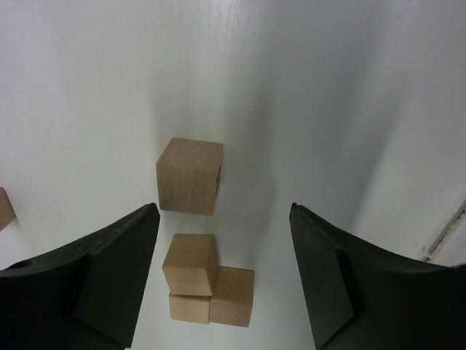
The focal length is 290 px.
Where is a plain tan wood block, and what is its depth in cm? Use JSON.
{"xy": [7, 214], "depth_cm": 20.4}
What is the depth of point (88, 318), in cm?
8.0
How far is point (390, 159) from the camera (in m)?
0.155
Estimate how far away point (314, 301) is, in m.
0.109
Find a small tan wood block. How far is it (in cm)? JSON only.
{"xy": [231, 299], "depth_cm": 19.8}
